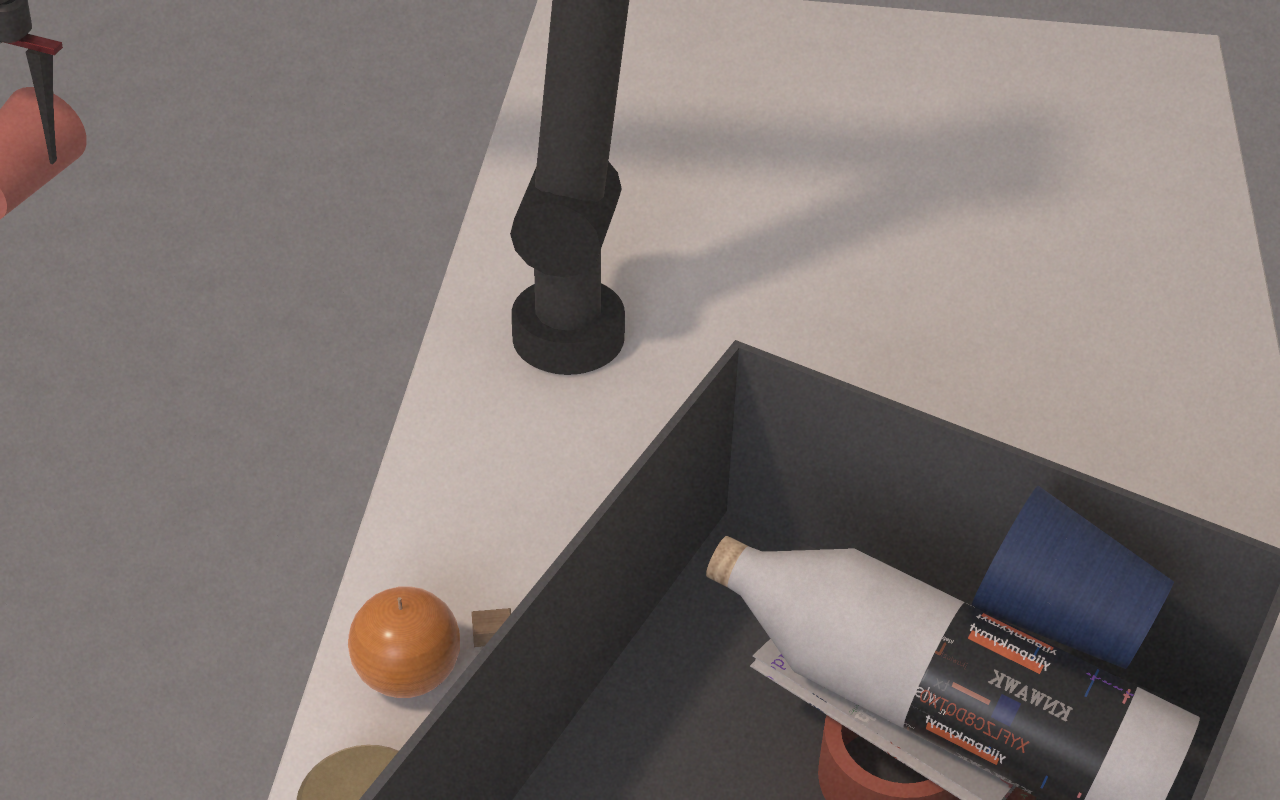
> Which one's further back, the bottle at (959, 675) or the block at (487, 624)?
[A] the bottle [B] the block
[B]
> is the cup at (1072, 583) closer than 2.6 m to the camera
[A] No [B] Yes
[B]
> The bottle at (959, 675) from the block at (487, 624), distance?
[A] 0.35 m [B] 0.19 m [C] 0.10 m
[A]
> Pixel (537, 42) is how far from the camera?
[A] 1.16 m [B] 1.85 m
[B]
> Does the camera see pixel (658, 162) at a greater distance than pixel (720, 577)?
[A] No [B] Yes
[B]
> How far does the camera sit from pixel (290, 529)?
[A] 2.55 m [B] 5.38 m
[A]
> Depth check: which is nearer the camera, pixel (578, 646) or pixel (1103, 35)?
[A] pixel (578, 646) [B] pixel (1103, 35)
[A]
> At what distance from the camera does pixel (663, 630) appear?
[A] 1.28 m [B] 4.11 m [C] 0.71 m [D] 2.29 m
[A]
